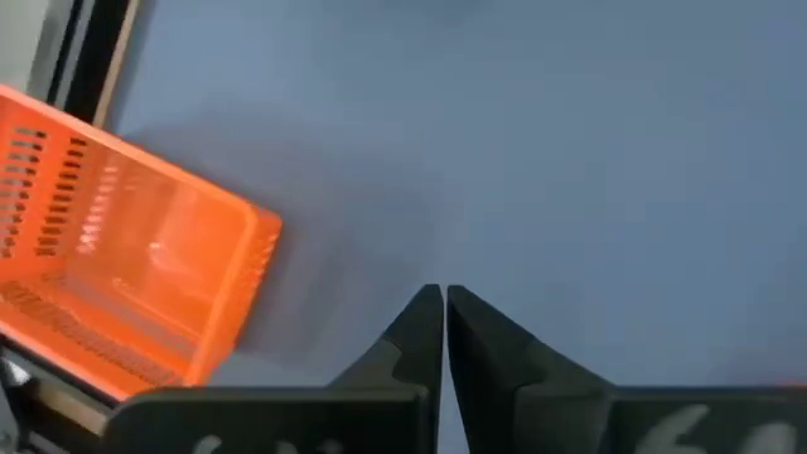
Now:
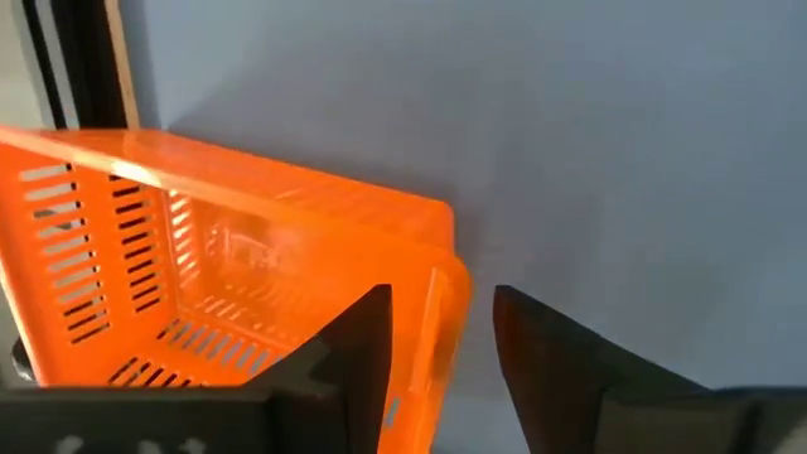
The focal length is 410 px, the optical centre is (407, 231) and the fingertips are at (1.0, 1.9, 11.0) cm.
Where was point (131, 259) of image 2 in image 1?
[52, 213]
